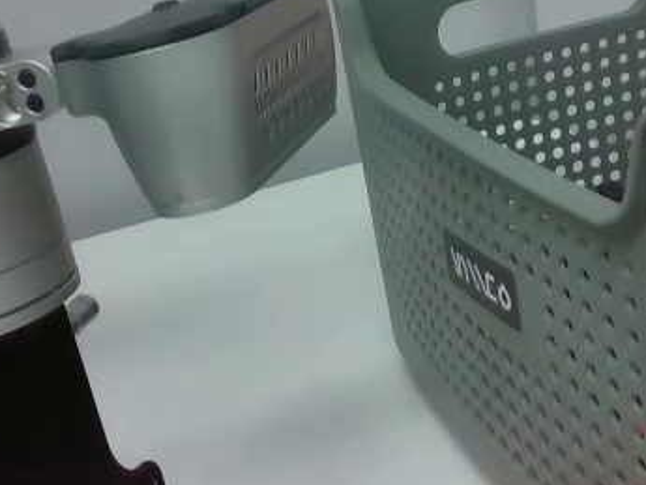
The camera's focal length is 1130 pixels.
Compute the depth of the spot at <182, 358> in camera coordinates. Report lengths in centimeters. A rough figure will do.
59cm
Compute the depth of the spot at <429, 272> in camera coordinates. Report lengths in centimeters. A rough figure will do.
44cm
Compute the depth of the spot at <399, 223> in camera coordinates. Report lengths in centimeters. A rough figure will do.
47cm
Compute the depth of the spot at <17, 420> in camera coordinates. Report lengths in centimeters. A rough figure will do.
31cm
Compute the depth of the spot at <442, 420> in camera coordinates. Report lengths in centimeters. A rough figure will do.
49cm
